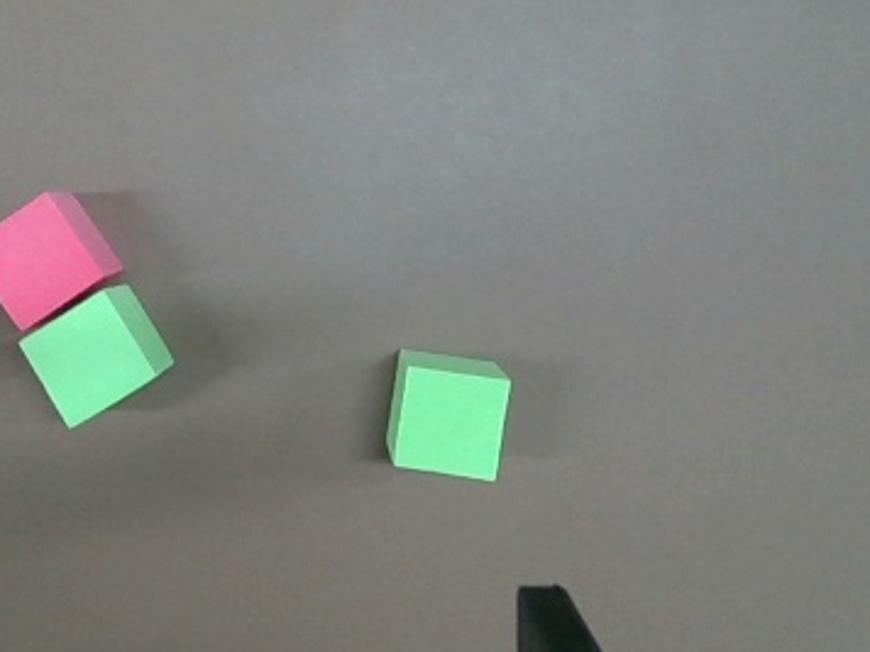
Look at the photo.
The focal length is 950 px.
Which side of centre, left or right, is the only one the crimson red block at (42, 257) is present in? -> Left
If you pan a magnifier downward starting at the photo's top edge, which of the green cube at (96, 355) or the crimson red block at (42, 257) does it pass over first? -> The crimson red block
